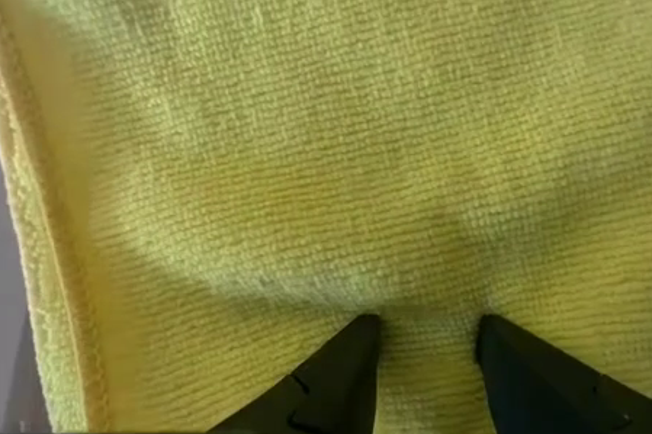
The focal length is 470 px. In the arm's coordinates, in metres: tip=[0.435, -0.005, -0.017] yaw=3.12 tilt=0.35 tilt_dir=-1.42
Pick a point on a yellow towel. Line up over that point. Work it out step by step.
Yellow towel: at (556, 158)
Going straight down, the gripper lands at: (437, 338)
Offset right in the picture ~ 0.024 m
Offset up in the picture ~ 0.040 m
Picture right, in the arm's axes = (cos(yaw), sin(yaw)) = (cos(3.12), sin(3.12)) = (-1.000, 0.022)
Picture up, in the arm's axes = (-sin(yaw), cos(yaw)) = (-0.022, -1.000)
Move = offset right * picture right + offset up * picture up = 0.024 * (-1.000, 0.022) + 0.040 * (-0.022, -1.000) = (-0.025, -0.039) m
Goal = tip + move = (0.435, -0.005) + (-0.025, -0.039) = (0.410, -0.044) m
Distance to move = sqrt((-0.025)**2 + (-0.039)**2) = 0.046 m
Lined up to begin with (within 0.02 m)? 0.046 >= 0.02, so no
